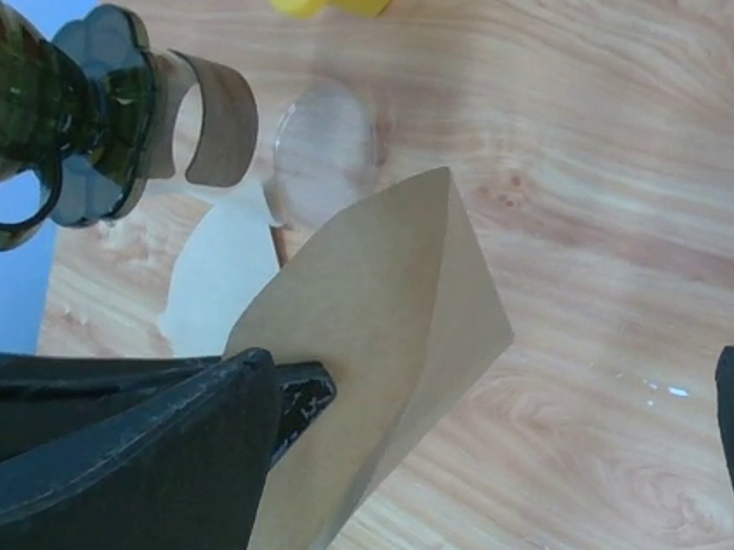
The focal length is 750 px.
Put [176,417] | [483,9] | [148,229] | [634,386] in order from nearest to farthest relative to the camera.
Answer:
[176,417]
[634,386]
[483,9]
[148,229]

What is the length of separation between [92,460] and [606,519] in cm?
27.7

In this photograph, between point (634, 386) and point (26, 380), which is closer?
point (26, 380)

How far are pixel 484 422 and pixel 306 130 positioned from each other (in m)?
0.204

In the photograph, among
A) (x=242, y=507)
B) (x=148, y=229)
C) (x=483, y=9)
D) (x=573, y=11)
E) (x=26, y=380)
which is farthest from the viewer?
(x=148, y=229)

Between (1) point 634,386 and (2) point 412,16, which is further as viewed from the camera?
(2) point 412,16

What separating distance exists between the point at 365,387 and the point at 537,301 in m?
0.187

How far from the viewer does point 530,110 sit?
351mm

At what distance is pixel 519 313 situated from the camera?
1.156ft

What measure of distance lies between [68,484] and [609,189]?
0.919 ft

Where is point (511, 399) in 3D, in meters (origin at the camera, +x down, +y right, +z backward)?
(0.060, 0.070, -0.354)

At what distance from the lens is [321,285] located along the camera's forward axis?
175 millimetres

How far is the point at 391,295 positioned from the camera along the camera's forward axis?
17.0 centimetres

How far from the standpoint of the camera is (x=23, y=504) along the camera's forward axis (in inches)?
3.11

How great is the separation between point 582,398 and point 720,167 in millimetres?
119

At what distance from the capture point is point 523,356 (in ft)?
1.150

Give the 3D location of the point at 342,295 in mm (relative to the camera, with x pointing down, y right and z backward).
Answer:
(5, -5, -174)

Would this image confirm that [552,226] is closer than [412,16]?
Yes

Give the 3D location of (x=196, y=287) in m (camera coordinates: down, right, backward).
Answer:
(0.008, -0.105, -0.501)

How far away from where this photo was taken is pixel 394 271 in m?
0.169

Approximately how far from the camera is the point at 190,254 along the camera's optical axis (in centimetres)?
50.0

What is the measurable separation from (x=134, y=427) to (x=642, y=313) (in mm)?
253

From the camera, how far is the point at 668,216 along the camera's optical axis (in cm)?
30.2
